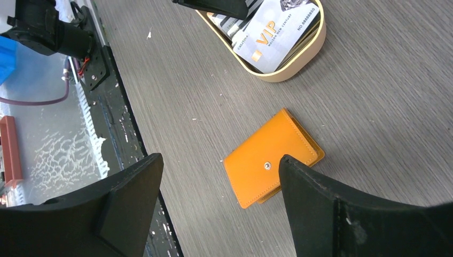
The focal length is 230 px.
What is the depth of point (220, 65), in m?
0.339
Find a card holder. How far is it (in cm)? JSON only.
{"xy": [280, 138], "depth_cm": 25.8}
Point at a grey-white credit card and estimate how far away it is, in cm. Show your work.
Pixel: (283, 17)
Endpoints: (255, 13), (295, 43)
Apparent size = sqrt((295 - 255)^2 + (43 - 13)^2) = 50 px
Actual size: about 5.5 cm
Distance from the camera = focal length * actual size / apparent size = 230 * 5.5 / 50 = 25.3 cm
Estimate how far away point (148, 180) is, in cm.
12.2
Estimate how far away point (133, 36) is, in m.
0.441
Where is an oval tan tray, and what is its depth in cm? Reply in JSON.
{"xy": [282, 74], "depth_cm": 25.6}
